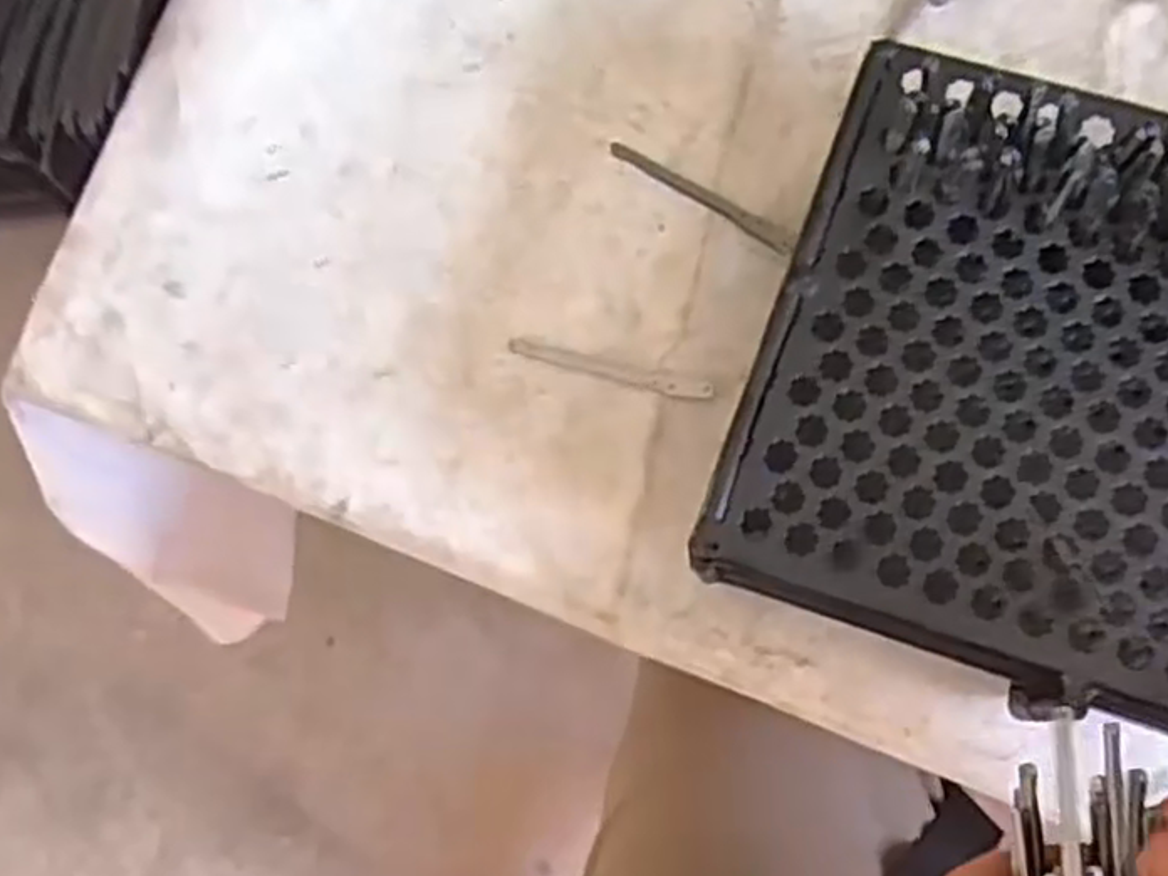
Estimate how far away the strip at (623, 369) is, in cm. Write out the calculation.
Edges: (508, 344), (714, 395)
Real size ≈ 6.5 cm
Size in pixels = √((714 - 508)² + (395 - 344)²) = 212 px
Focal length ≈ 1140 px
Distance = focal length · real size / size in pixels = 1140 · 6.5 / 212 = 35.0 cm
